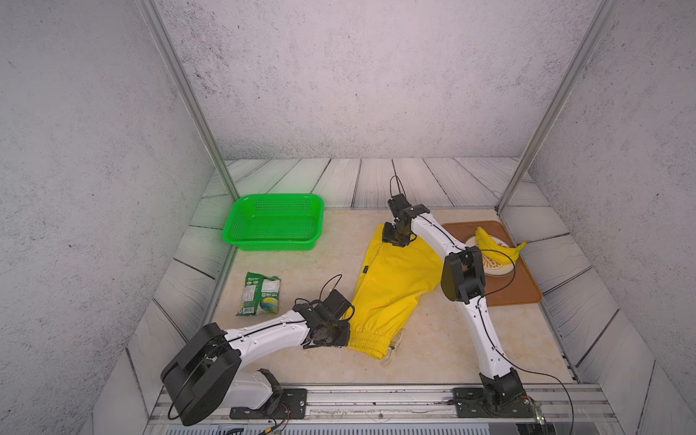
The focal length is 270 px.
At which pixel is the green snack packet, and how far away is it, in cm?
(261, 294), 93.7 cm
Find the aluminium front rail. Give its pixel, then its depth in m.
(365, 411), 0.735 m
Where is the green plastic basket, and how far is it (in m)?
(253, 222), 1.180 m
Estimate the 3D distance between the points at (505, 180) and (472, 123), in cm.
33.8
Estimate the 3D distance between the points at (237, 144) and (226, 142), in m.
0.04
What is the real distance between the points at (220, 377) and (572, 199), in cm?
104.1
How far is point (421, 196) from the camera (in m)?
1.23
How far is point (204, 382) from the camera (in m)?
0.42
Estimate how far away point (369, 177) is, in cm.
114.1
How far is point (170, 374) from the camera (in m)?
0.44
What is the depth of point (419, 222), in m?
0.78
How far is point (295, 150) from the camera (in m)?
1.05
